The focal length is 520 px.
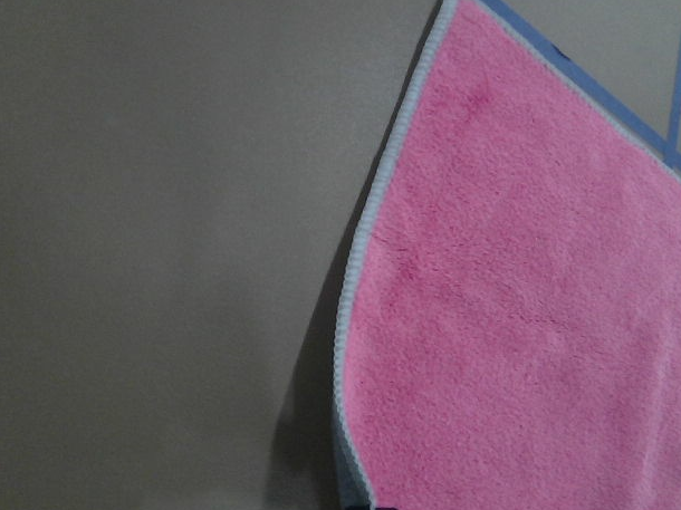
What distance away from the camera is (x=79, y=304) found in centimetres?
15.1

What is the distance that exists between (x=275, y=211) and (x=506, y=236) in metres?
0.11

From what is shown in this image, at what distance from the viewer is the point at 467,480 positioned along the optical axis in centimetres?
20.3

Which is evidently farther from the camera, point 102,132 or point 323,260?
point 323,260

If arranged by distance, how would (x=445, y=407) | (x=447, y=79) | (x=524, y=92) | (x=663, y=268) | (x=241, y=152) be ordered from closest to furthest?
(x=241, y=152), (x=445, y=407), (x=447, y=79), (x=524, y=92), (x=663, y=268)

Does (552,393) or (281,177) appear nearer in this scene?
(281,177)

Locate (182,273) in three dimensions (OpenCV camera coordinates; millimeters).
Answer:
(-51, 6, 165)

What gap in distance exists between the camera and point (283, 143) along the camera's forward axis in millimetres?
187

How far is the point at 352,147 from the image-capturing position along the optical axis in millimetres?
200

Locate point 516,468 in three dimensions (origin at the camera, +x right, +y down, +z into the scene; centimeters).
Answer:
(7.3, 8.9, 21.5)

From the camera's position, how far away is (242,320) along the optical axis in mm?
173

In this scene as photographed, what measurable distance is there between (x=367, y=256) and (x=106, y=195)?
0.302ft

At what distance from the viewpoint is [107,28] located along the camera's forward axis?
0.534 feet

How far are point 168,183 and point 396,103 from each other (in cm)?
9.9

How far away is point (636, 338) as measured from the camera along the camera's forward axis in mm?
260

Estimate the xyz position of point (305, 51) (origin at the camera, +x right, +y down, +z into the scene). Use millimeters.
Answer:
(-13, -76, 195)

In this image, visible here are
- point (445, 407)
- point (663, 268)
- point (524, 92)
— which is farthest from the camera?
point (663, 268)

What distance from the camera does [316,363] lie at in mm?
183

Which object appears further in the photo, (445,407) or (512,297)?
(512,297)

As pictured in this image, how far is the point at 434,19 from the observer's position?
0.23m

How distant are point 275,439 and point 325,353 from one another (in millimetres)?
34

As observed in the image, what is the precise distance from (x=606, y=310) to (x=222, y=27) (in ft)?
0.70

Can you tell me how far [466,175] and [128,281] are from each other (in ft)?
0.46
